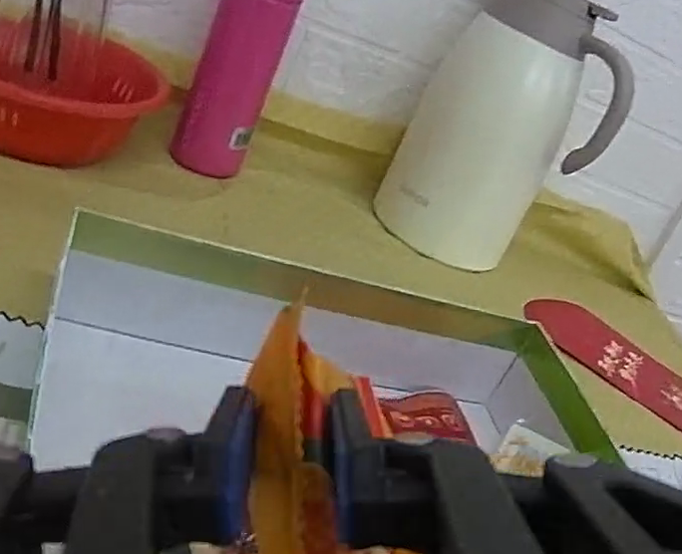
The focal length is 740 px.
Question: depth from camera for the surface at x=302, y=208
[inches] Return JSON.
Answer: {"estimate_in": 25.0}

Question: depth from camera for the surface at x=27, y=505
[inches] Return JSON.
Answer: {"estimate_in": 3.5}

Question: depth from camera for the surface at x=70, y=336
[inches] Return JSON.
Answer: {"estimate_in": 14.6}

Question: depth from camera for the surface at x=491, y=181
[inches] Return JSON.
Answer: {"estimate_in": 24.6}

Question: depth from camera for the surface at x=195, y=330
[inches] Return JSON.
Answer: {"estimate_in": 15.6}

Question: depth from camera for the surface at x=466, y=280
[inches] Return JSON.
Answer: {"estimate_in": 25.4}

